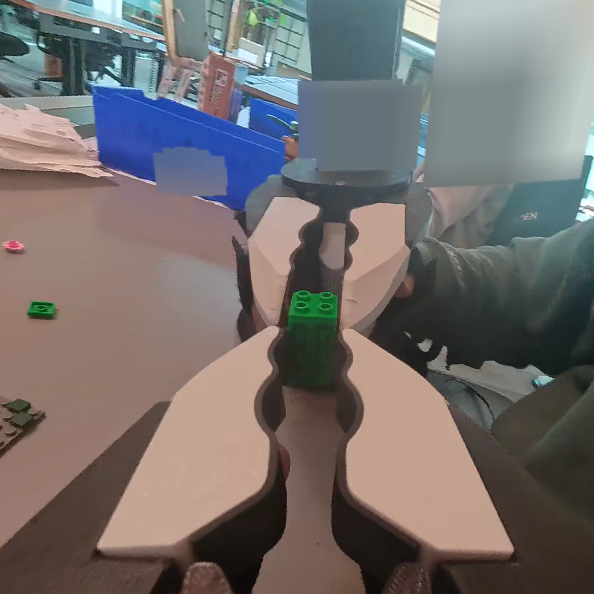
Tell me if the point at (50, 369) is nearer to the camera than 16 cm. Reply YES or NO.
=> NO.
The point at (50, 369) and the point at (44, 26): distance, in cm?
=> ~330.9 cm.
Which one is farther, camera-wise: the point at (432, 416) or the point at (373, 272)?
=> The point at (373, 272).
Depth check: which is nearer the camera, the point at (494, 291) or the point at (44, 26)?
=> The point at (494, 291).
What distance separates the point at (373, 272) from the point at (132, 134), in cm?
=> ~61.0 cm.
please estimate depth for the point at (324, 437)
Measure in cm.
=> ~27.4 cm.
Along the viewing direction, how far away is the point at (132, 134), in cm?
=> ~65.5 cm.
